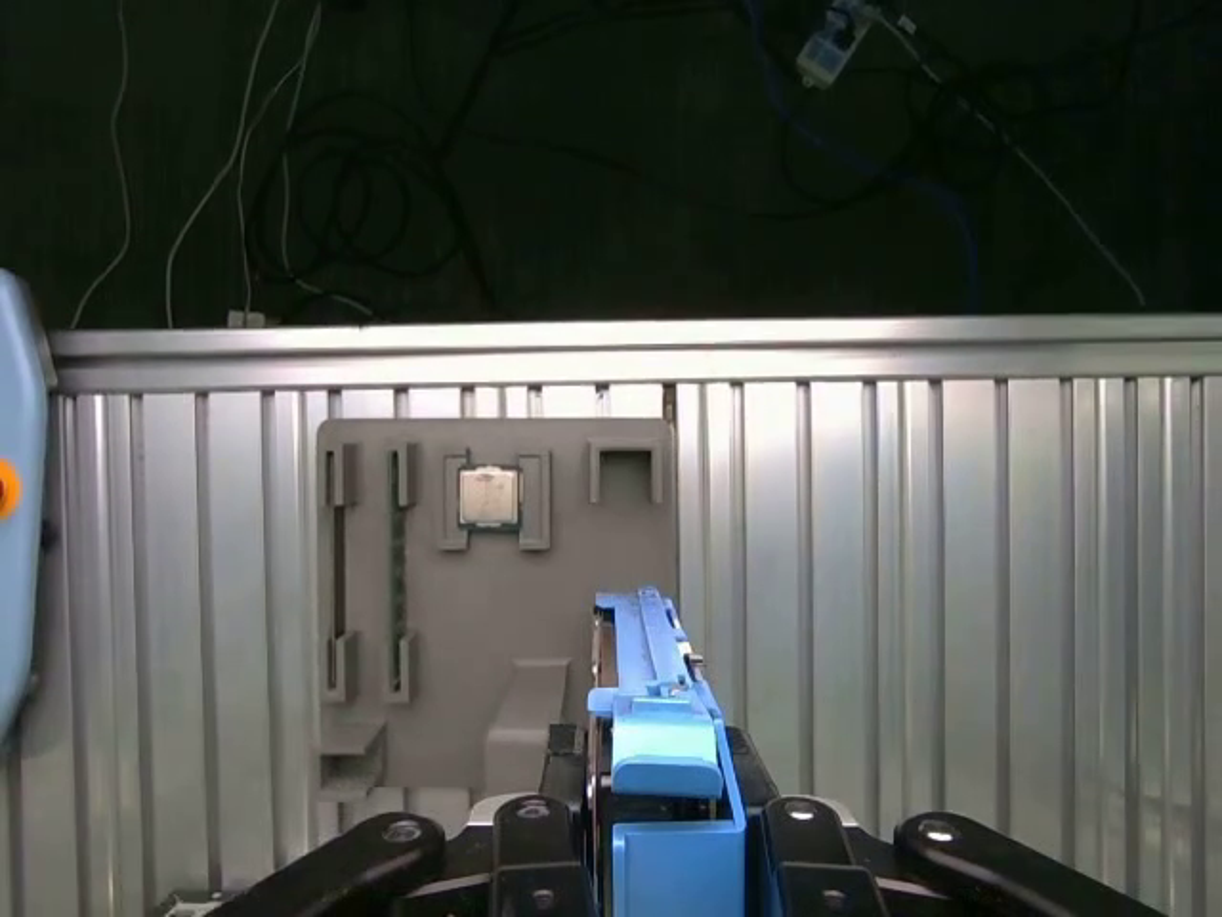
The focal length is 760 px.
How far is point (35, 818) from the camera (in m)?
0.450
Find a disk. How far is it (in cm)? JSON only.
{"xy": [646, 661], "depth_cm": 17.8}
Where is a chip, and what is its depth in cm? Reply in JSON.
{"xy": [487, 497], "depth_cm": 42.9}
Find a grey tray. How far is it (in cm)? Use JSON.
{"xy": [552, 574], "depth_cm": 44.1}
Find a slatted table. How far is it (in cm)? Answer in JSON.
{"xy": [955, 574], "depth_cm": 45.3}
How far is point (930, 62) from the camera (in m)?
1.279
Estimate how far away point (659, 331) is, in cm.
44.8
